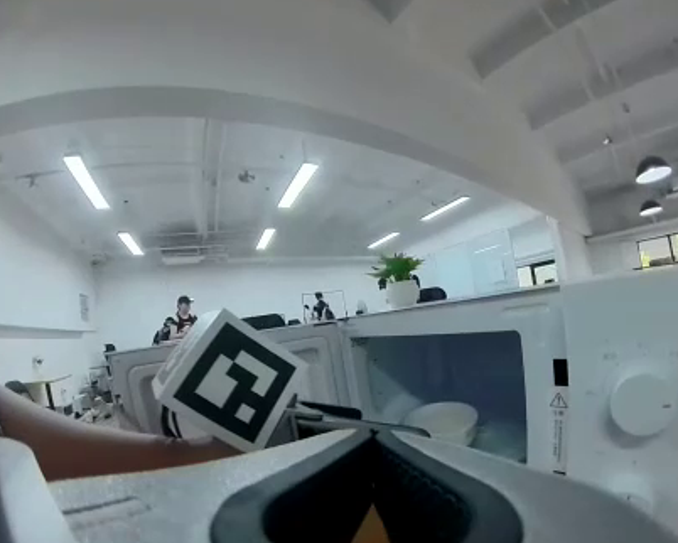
Question: Camera distance of the spot at (471,110) in cm?
Answer: 222

Question: need distance the spot at (349,85) to the spot at (209,188)
Measure in cm.
Answer: 326

Question: The spot at (540,204) is it farther from camera than the spot at (349,85)? Write 1 for yes and 0 for no.
Answer: 1

Question: What's the camera's distance to the spot at (209,188) in cm?
Answer: 399

Question: So how far away from us is the spot at (427,174) in this picture in cm?
Answer: 413

Question: the spot at (533,279) or the spot at (403,395) nearer to camera
Answer: spot at (403,395)

Question: Estimate the true distance between the spot at (403,395) and the spot at (427,174). Measure in cm.
Answer: 437

